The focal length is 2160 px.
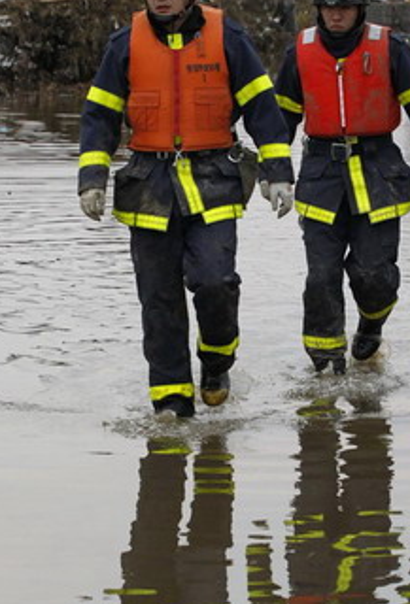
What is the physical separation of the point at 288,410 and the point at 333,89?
4.54 ft

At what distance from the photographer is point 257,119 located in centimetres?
788

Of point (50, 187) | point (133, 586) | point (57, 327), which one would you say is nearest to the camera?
point (133, 586)

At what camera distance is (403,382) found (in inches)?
340

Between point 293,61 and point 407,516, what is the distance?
290 centimetres

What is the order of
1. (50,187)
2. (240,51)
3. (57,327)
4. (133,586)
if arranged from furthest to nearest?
(50,187), (57,327), (240,51), (133,586)

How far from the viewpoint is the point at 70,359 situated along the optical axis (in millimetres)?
8925

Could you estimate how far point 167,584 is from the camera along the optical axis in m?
5.56

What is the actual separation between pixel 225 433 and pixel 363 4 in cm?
192

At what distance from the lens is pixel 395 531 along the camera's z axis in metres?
6.12

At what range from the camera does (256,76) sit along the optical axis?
25.5 ft

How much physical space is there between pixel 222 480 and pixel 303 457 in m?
0.45

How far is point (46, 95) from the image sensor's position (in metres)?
30.6

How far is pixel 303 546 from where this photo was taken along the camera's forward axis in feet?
19.5

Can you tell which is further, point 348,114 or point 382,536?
point 348,114

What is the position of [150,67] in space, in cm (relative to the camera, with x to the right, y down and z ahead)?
(-20, -84, 775)

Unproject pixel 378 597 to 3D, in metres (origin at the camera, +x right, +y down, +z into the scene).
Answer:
(0.43, 0.74, 5.37)

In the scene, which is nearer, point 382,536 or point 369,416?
point 382,536

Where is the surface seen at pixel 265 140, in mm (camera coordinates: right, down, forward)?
(222, -593, 7933)

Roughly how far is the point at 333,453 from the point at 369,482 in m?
0.43

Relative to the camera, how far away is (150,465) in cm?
705

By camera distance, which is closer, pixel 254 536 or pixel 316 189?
pixel 254 536

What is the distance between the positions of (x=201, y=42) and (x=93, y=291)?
3.38 meters
